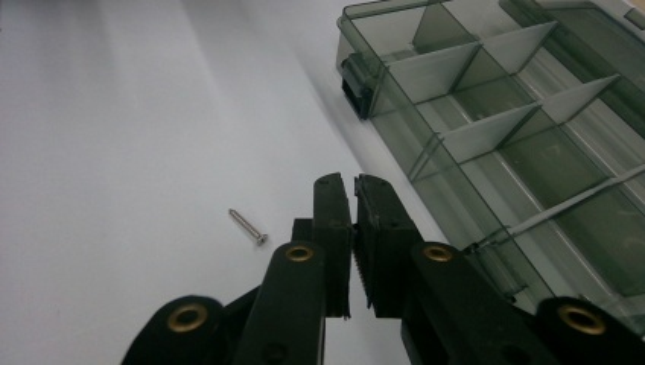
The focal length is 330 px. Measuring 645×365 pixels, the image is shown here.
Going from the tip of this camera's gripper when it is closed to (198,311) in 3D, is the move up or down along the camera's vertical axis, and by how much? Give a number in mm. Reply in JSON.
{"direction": "down", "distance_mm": 17}

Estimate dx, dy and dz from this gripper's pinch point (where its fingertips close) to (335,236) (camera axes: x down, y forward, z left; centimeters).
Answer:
(0.6, -3.6, 0.6)

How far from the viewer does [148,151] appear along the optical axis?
177 millimetres

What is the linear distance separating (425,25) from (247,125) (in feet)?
0.445

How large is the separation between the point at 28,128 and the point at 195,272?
125mm

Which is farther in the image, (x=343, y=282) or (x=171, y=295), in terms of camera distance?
(x=171, y=295)

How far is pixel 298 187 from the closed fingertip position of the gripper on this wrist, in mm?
66

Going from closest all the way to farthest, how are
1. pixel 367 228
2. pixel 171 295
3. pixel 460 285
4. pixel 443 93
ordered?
pixel 460 285
pixel 367 228
pixel 171 295
pixel 443 93

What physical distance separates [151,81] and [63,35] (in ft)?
0.236

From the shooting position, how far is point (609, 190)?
14.7cm

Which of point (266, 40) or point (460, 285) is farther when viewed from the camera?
point (266, 40)

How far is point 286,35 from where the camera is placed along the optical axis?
23.4 centimetres

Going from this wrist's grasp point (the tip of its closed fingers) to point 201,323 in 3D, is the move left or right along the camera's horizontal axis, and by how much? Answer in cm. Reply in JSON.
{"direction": "left", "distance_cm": 2.9}

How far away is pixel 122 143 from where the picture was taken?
0.177 m

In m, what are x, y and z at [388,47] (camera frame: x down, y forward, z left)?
(-0.092, 0.227, -0.046)

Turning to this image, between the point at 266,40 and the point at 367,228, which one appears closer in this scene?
the point at 367,228

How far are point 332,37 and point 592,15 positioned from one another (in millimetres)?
233

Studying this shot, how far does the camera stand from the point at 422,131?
0.505ft

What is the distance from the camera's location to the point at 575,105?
0.195m

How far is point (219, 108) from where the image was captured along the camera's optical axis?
0.641ft

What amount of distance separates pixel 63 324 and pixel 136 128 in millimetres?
101

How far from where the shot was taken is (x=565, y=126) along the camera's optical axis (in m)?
0.216

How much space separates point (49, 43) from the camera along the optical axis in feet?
0.679

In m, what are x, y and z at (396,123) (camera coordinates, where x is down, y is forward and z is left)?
(-0.030, 0.172, -0.039)

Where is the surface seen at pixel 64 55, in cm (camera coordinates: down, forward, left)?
(-7.8, 20.3, 15.9)

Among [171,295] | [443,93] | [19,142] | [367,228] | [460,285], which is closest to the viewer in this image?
[460,285]

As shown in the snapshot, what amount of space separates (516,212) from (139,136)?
21.2 cm
